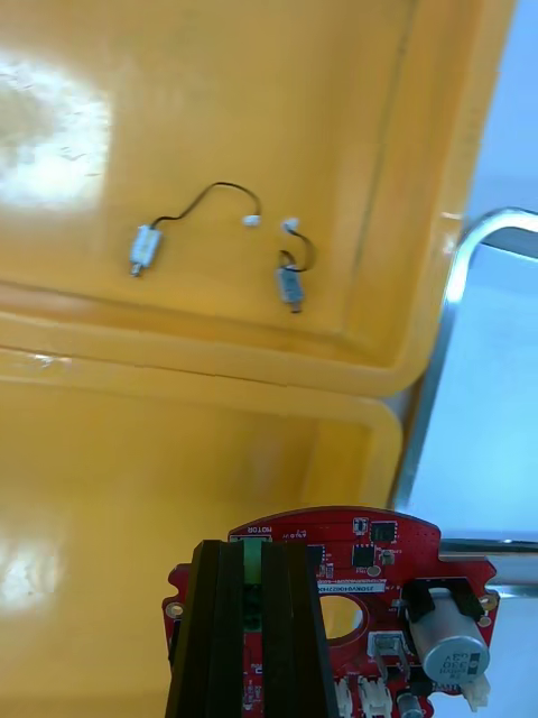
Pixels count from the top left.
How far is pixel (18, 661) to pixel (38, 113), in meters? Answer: 0.33 meters
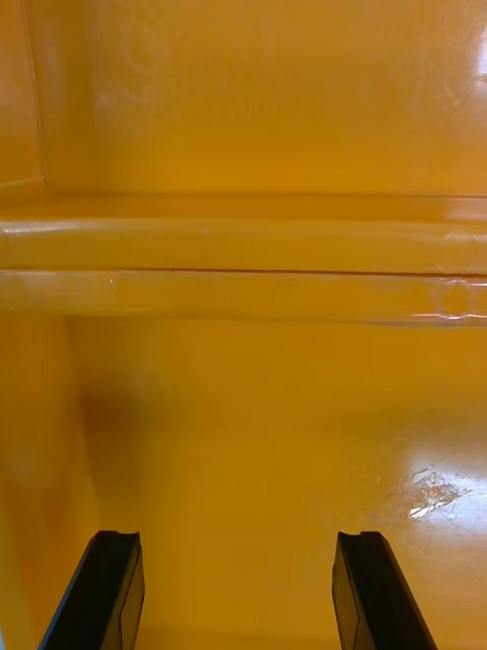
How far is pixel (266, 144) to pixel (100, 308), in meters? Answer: 0.10 meters
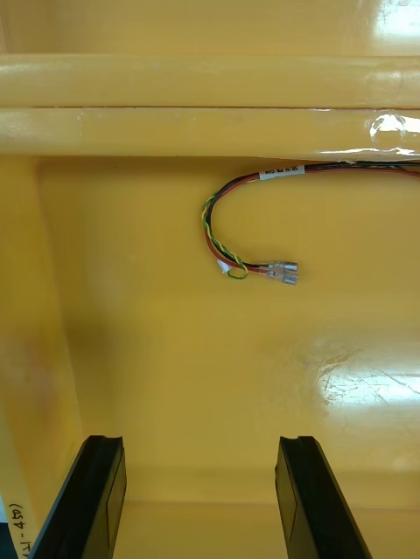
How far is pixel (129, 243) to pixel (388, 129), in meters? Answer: 0.14 meters
